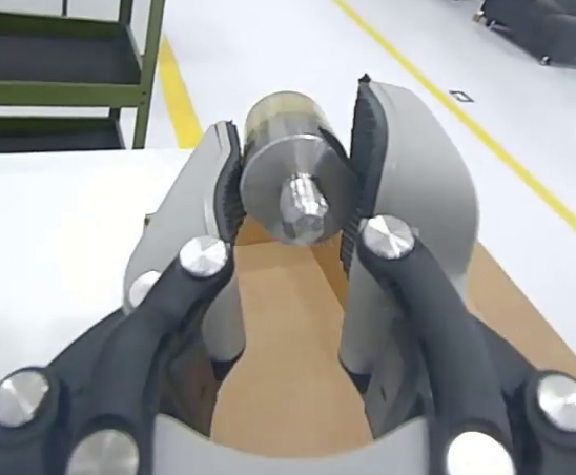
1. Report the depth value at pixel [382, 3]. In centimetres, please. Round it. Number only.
322
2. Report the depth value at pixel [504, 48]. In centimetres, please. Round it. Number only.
311
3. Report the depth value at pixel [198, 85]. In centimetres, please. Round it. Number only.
197
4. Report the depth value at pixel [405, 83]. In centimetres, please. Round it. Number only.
238
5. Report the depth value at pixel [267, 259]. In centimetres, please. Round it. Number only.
62
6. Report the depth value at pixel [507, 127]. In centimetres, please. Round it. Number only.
228
